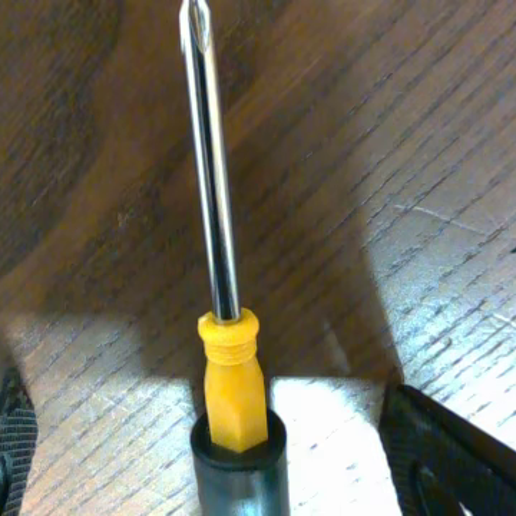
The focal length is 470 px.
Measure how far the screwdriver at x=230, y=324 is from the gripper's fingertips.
1 inch.
